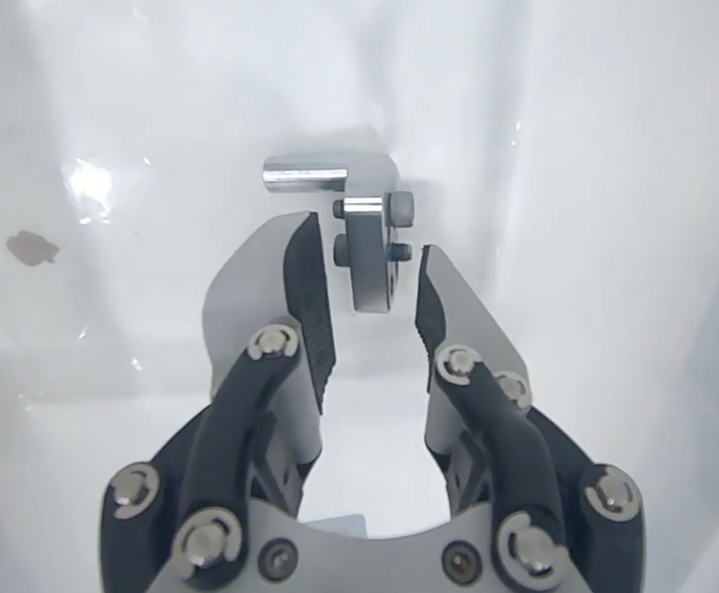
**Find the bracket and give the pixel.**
[370, 272]

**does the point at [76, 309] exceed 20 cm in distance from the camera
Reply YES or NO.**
NO

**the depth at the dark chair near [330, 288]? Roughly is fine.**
The camera can't see the dark chair from here.

